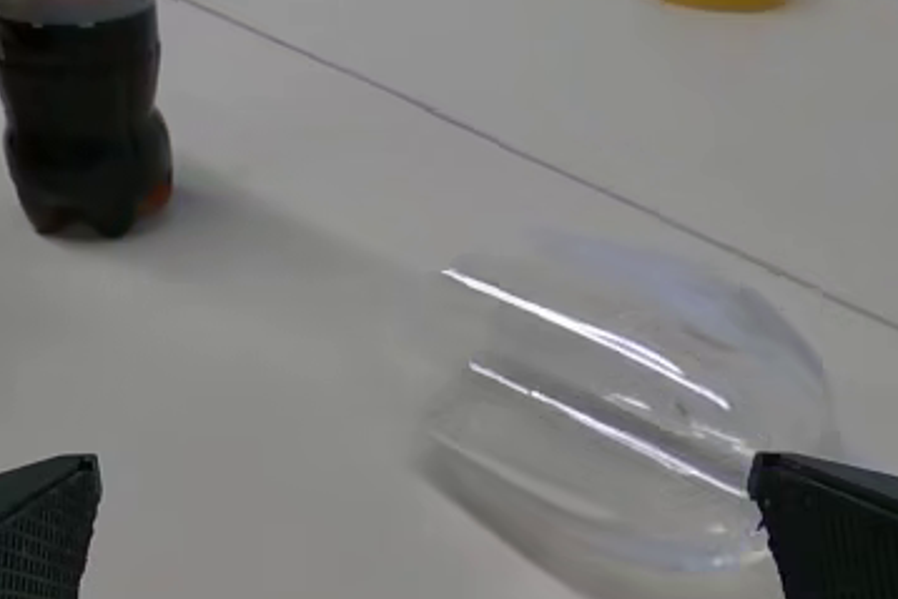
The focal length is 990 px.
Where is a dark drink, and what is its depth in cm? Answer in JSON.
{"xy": [73, 51], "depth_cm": 31.5}
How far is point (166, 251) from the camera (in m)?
0.36
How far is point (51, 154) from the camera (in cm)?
33.5
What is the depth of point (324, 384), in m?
0.30
